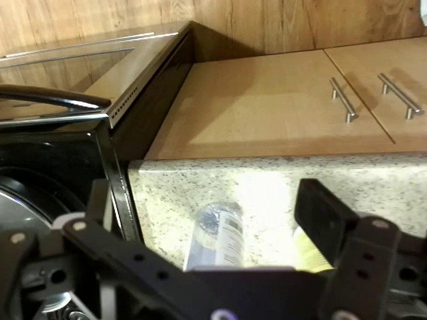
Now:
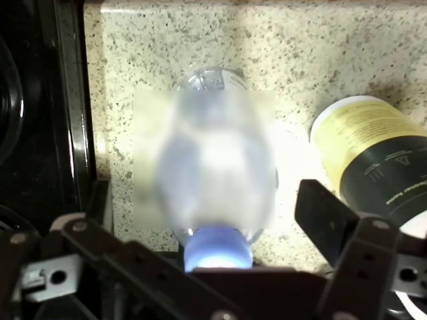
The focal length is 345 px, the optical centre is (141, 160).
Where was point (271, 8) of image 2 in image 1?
[248, 168]
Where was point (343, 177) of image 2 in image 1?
hidden
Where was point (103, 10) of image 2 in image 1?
[140, 172]
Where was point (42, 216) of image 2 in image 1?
hidden
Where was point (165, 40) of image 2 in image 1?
[182, 187]
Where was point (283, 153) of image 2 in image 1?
[277, 250]
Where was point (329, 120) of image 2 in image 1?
[299, 237]
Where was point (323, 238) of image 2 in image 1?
on the gripper
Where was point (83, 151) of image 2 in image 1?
hidden
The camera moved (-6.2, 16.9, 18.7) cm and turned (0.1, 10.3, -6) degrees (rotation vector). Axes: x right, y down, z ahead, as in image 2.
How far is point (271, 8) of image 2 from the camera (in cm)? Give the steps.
In image 1: (248, 168)
Lens distortion: small
Corrected for the turn = (248, 168) rotated by (-0.1, -10.3, 6) degrees = (182, 176)
Disparity in y = 176 − 8 = 168 px
Pixels from centre = 176 − 160 = 16 px
Depth = (focal length × move down − pixels from centre × move ahead) / disparity = (345 × 16.9 − 16 × 18.7) / 168 = (5830.5 − 299.2) / 168 = 5531.3 / 168 = 32.9 cm
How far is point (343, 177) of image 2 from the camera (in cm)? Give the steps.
In image 1: hidden, so can't triangulate
Estimated depth ≈ 28.5 cm
